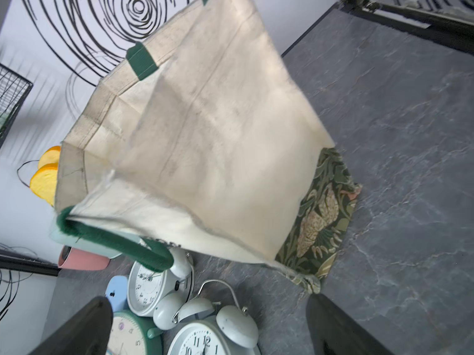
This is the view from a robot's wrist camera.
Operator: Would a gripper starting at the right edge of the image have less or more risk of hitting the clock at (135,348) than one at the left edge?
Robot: Less
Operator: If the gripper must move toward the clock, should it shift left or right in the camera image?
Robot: Left
